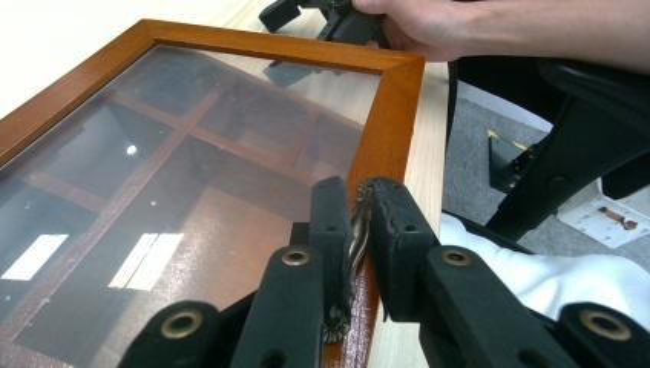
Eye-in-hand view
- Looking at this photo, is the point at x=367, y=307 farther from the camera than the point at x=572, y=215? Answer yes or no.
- No.
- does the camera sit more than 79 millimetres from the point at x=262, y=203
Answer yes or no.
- Yes.
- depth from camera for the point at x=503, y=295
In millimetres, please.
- 61 millimetres.
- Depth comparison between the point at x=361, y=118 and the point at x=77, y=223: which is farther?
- The point at x=361, y=118.
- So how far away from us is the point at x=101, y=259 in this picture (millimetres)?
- 133 millimetres.
